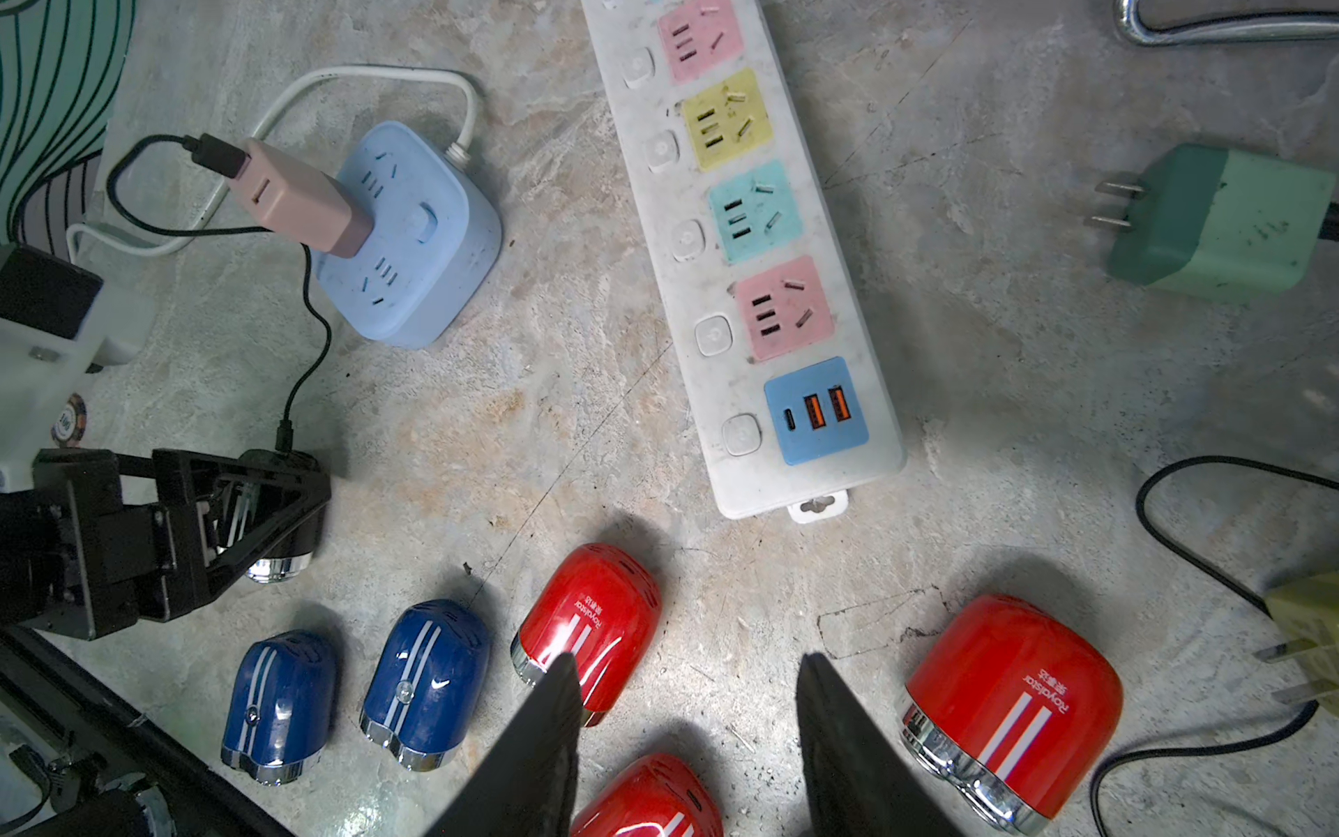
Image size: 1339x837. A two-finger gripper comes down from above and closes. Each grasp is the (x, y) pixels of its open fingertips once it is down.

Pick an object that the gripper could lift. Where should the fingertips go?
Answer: [[271, 252], [338, 163]]

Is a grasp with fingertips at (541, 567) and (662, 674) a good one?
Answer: Yes

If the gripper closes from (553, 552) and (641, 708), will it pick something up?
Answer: Yes

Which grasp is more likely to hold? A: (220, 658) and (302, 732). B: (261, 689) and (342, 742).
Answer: B

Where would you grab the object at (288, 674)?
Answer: [[265, 628], [354, 727]]

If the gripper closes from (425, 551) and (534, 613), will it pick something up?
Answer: No

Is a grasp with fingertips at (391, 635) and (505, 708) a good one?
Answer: Yes

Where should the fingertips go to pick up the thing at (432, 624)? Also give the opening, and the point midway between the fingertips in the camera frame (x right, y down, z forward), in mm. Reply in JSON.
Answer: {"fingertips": [[384, 635], [511, 712]], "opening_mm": 89, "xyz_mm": [-129, 131, 256]}

